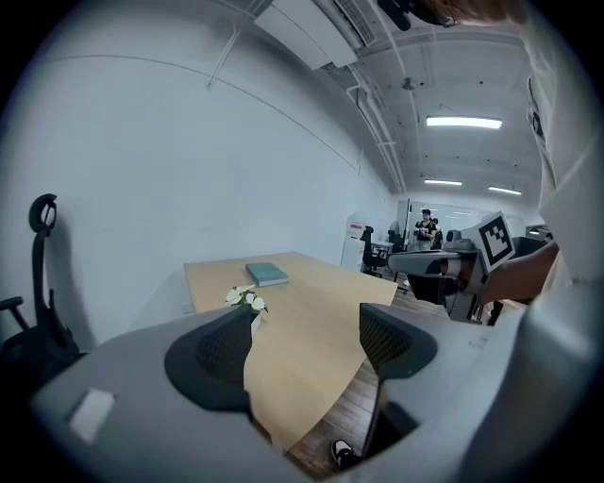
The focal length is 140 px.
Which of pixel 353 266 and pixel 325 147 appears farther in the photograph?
pixel 353 266

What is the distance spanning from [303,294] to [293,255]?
718mm

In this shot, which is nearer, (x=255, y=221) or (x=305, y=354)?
(x=305, y=354)

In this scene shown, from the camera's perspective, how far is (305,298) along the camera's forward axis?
0.593 m

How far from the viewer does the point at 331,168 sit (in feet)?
5.791

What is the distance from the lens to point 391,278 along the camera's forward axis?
290.8 cm

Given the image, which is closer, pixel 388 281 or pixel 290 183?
pixel 388 281

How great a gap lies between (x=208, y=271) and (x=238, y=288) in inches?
20.44

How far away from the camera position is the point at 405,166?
4.200 m

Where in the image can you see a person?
(427, 227)

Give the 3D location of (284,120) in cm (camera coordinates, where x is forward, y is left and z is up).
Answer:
(110.9, 18.6, 113.4)

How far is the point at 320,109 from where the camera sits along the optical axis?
1413mm

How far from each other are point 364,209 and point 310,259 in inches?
85.87

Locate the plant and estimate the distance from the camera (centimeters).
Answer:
(246,299), 31.9 centimeters

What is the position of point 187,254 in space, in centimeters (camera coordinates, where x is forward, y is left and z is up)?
(77.4, 76.1, -9.5)

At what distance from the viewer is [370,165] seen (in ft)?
9.177

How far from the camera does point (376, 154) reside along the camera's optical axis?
304.5 cm

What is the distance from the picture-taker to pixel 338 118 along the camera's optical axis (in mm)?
1705

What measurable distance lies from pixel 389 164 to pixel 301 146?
2676mm
